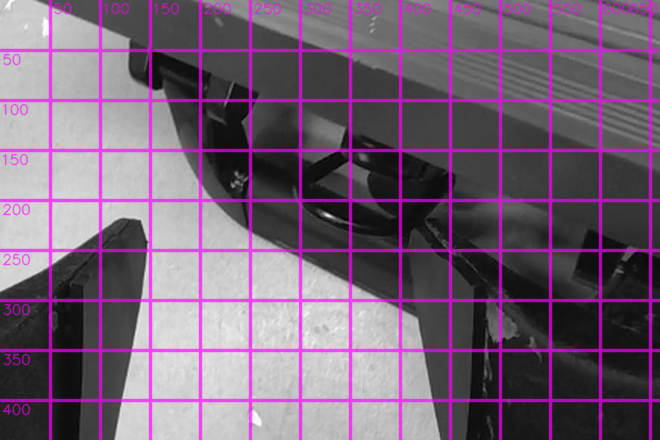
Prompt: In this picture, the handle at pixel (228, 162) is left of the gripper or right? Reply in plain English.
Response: Left, judging by the image.

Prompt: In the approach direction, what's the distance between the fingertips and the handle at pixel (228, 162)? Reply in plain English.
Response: 0.039 m.

